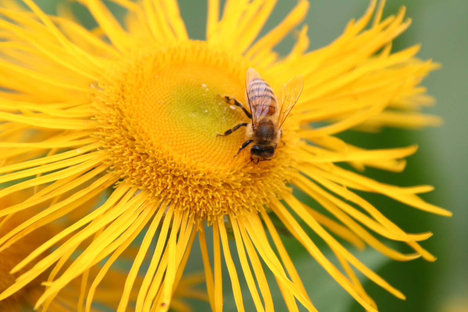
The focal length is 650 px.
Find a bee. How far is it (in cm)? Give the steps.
Location: (264, 114)
Endpoints: (251, 160), (293, 76)
Apparent size = sqrt((293 - 251)^2 + (160 - 76)^2) = 94 px
Real size: about 1.3 cm
Distance from the camera = focal length * real size / apparent size = 650 * 1.3 / 94 = 9.0 cm
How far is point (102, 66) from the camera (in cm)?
9.0
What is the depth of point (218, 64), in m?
0.094
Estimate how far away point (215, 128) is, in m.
0.090
